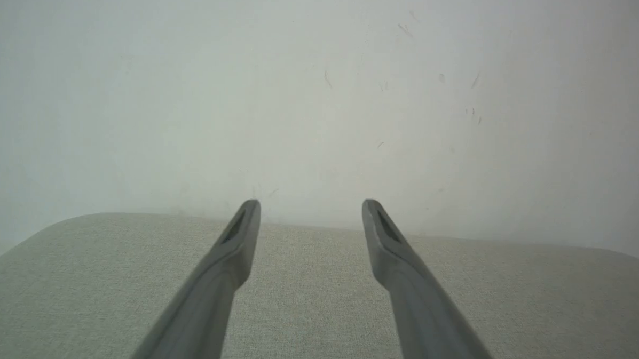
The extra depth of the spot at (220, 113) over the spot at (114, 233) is 11.5 cm.
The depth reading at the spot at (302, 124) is 48.5 cm.
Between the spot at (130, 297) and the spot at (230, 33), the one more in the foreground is the spot at (130, 297).
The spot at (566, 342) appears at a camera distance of 24.7 cm.
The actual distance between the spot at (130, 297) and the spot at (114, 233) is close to 14.7 cm.
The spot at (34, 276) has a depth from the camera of 27.1 cm.
